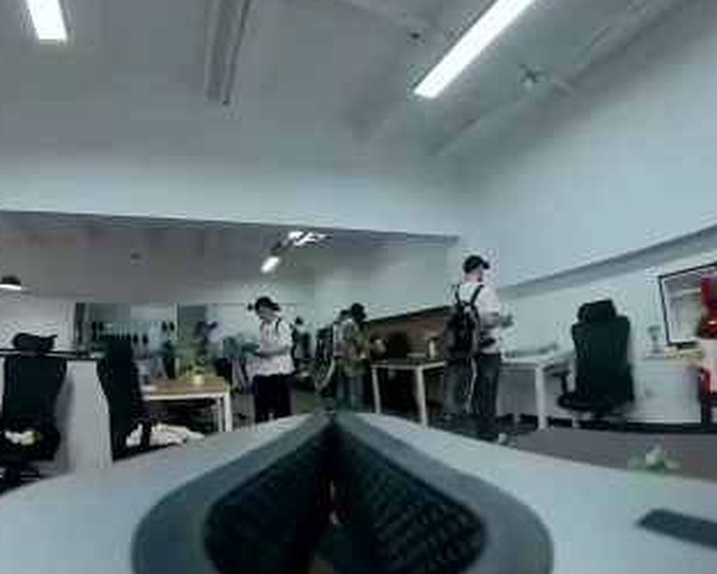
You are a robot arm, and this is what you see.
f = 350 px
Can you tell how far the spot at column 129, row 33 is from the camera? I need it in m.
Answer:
2.024 metres
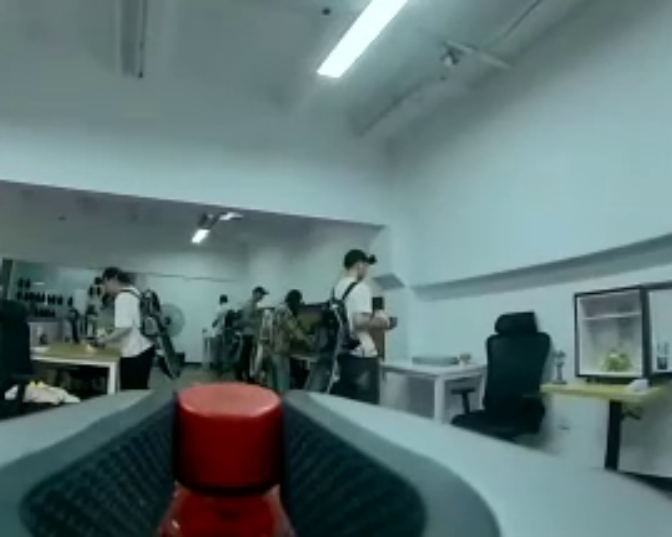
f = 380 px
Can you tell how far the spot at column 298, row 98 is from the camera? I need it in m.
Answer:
3.389 metres
